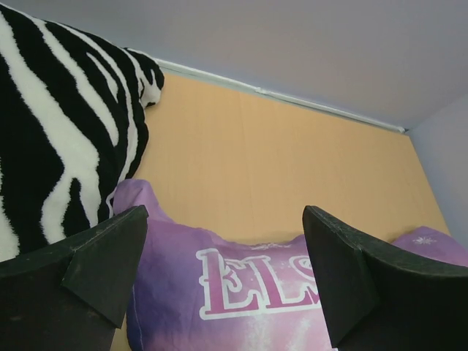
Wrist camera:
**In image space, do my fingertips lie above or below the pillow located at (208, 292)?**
above

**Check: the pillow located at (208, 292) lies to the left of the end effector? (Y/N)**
Y

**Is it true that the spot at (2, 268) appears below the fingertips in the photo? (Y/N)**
Y

